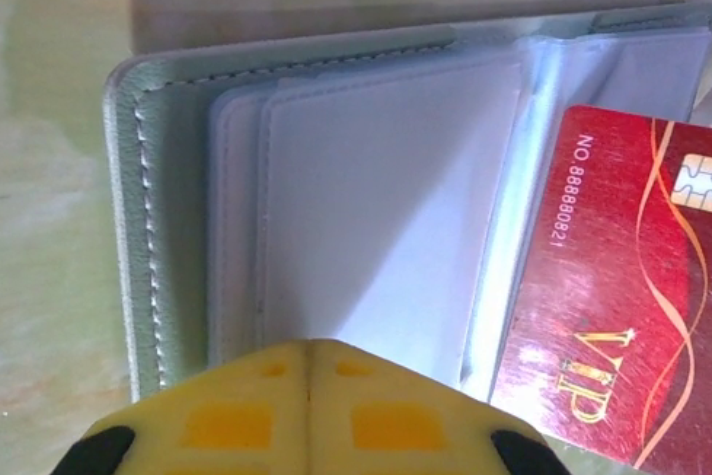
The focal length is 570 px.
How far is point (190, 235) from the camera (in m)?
0.08
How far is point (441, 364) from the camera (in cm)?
12.5
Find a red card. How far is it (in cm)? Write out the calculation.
Pixel: (634, 360)
Edge pixels: (619, 460), (700, 127)
Apparent size = √((700 - 619)² + (460 - 127)²) = 343 px
Real size ≈ 7.0 cm
Distance from the camera = focal length · real size / apparent size = 570 · 7.0 / 343 = 11.6 cm
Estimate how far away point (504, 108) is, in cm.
10.5
